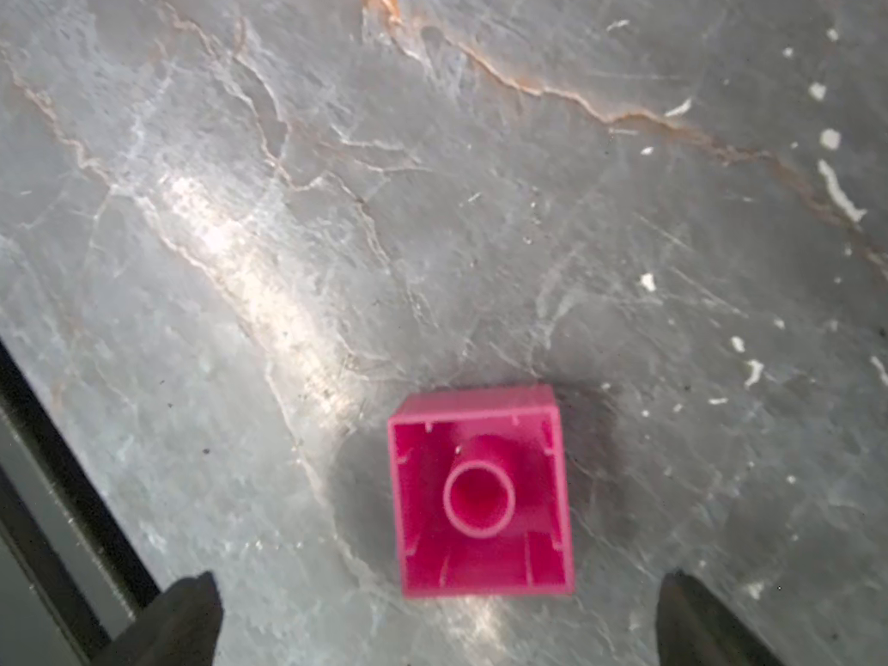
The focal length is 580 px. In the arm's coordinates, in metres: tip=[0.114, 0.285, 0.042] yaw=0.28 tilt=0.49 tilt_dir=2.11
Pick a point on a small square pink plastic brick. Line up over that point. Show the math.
Small square pink plastic brick: at (483, 488)
Going straight down, the gripper lands at: (453, 566)
Error right in the picture ≈ 0.006 m
Error up in the picture ≈ 0.013 m
Picture right, in the arm's axes = (cos(yaw), sin(yaw)) = (cos(0.28), sin(0.28)) = (0.961, 0.276)
Picture up, in the arm's axes = (-sin(yaw), cos(yaw)) = (-0.276, 0.961)
Move = error right × picture right + error up × picture up = 0.006 × (0.961, 0.276) + 0.013 × (-0.276, 0.961) = (0.002, 0.014) m
New position = tip + move = (0.114, 0.285) + (0.002, 0.014) = (0.116, 0.299) m
Length of the move = √(0.002² + 0.014²) = 0.014 m
Lined up before moving (within 0.02 m)? 0.014 < 0.02, so yes
